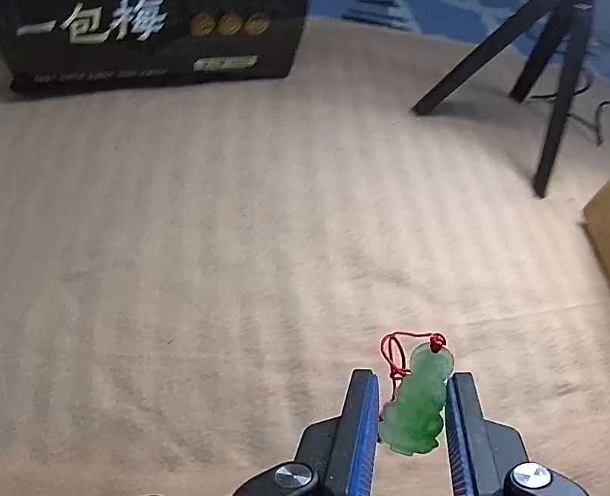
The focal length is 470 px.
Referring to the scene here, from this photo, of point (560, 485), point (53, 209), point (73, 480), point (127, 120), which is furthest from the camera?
point (127, 120)

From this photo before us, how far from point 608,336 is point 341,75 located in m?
0.293

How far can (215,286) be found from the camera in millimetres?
245

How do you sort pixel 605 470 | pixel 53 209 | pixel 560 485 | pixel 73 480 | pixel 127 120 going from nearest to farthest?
pixel 560 485 → pixel 73 480 → pixel 605 470 → pixel 53 209 → pixel 127 120

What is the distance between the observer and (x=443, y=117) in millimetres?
372

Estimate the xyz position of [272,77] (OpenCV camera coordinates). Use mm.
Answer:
(-30, -136, 363)

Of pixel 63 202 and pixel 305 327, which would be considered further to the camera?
pixel 63 202

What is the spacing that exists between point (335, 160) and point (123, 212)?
0.144 m

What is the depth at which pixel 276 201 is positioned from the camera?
0.938 feet

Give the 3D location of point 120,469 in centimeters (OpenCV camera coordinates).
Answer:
(-8.7, 9.5, 18.2)

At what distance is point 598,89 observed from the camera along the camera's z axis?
1.580 ft

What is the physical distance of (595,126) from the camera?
420mm

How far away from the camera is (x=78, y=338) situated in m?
0.214

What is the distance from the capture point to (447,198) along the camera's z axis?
31.2 centimetres

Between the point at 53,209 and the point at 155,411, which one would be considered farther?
the point at 53,209

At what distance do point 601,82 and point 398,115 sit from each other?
357mm

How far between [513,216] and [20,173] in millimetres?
344

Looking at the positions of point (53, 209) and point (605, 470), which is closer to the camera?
point (605, 470)

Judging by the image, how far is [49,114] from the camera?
30.2 cm

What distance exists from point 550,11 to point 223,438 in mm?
372

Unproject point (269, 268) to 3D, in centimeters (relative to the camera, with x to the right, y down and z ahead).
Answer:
(-1.9, 1.1, 25.7)

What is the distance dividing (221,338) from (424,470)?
0.382 ft

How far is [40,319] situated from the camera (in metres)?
0.216
